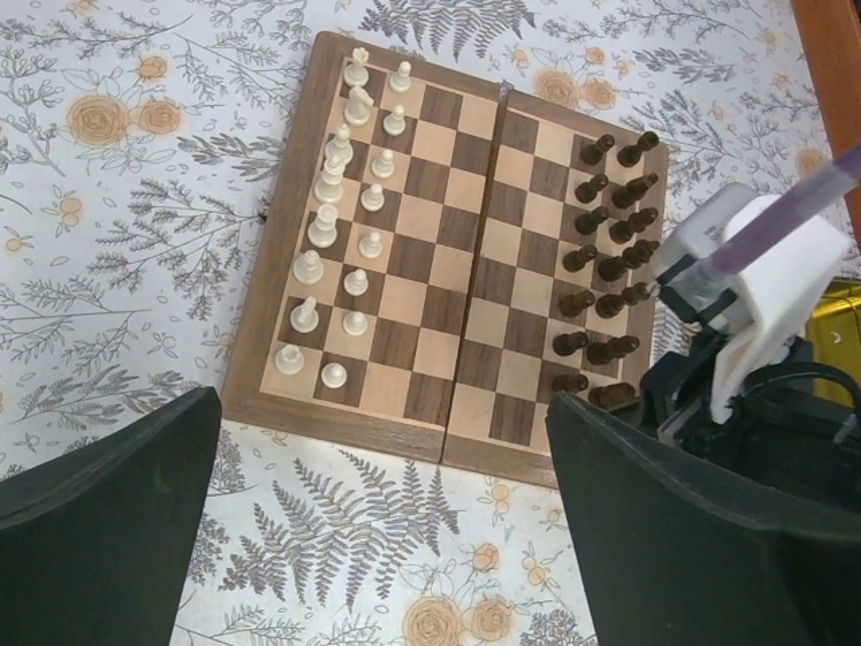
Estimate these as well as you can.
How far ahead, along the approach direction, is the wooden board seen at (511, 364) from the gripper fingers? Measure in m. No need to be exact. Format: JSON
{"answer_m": 0.16}
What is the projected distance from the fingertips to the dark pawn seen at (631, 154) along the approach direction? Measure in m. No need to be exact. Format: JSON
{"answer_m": 0.31}
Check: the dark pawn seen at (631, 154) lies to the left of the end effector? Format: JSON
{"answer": false}
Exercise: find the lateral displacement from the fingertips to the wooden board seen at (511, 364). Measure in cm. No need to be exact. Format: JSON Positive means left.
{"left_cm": -8}
